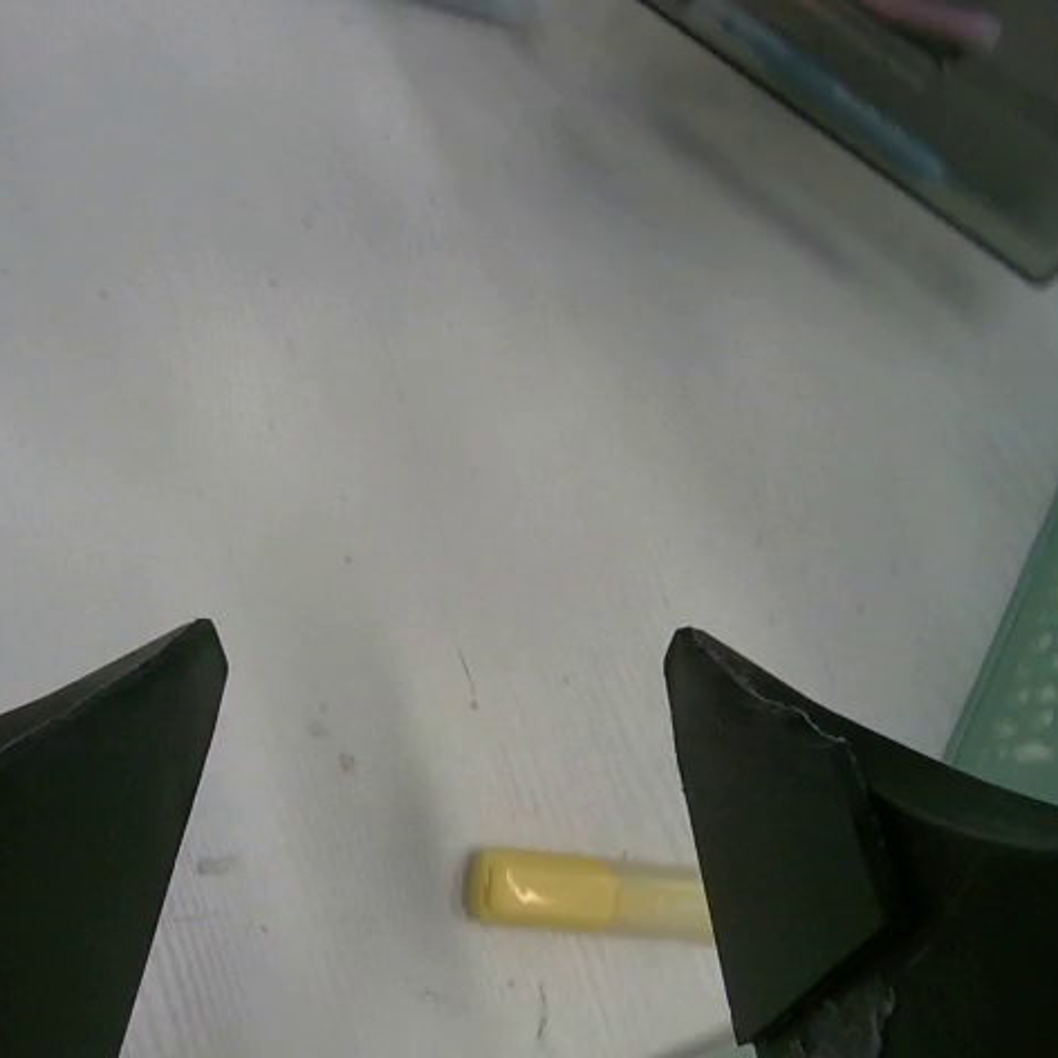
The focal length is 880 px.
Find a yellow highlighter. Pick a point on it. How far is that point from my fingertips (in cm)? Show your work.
Where the fingertips would meet: at (443, 649), depth ≈ 14.9 cm
Yellow highlighter: at (516, 886), depth ≈ 28.0 cm
Forward = object depth - fingertip depth = 28.0 - 14.9 = 13.1 cm
Right of the fingertips ≈ 1.8 cm
Down from the fingertips ≈ 9.1 cm
Total distance = sqrt(forward^2 + right^2 + down^2) = sqrt(13.1^2 + 1.8^2 + 9.1^2) = 16.1 cm
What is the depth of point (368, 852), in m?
0.290
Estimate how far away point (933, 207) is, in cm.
34.2
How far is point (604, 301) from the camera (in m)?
0.369
